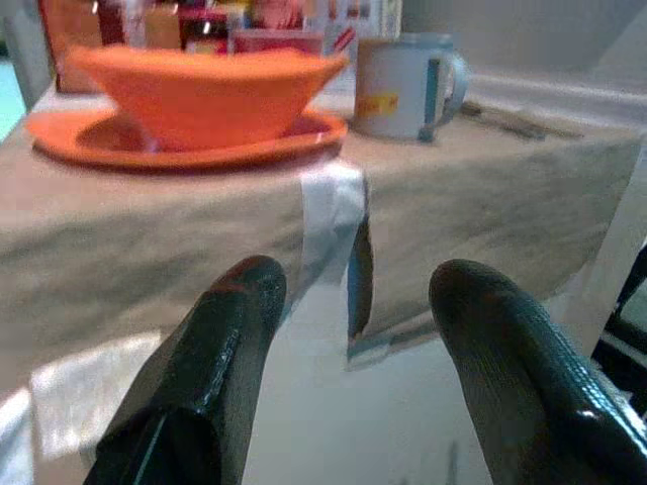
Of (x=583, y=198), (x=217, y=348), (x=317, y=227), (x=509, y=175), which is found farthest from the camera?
(x=583, y=198)

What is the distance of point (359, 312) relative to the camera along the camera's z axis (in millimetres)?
333

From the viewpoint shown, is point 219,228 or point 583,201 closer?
point 219,228

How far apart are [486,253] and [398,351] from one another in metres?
0.13

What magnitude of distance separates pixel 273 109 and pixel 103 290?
5.71 inches

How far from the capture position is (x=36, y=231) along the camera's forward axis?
0.619ft

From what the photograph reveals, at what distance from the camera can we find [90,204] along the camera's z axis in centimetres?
19.7

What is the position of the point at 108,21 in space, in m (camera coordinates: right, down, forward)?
(-0.271, -0.275, 0.512)

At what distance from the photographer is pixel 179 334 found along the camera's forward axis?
0.07 meters

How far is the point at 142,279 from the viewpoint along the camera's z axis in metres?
0.22

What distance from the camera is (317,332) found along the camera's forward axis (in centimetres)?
34.3

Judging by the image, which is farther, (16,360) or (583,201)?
(583,201)

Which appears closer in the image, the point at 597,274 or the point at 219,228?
the point at 219,228

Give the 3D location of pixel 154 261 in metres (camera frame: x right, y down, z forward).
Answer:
(-0.093, 0.010, 0.222)

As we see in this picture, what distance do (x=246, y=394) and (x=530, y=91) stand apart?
21.31 inches

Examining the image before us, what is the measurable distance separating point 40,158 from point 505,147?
328mm

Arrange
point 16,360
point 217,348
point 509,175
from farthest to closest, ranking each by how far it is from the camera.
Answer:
1. point 509,175
2. point 16,360
3. point 217,348

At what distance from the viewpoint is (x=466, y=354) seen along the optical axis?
85 mm

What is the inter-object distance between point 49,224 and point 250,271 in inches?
5.83

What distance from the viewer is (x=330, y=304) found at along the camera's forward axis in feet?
1.10

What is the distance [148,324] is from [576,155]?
387mm

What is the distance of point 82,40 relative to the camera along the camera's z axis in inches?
20.22

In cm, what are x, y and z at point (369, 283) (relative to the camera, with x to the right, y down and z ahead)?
(3.2, 3.1, 30.6)
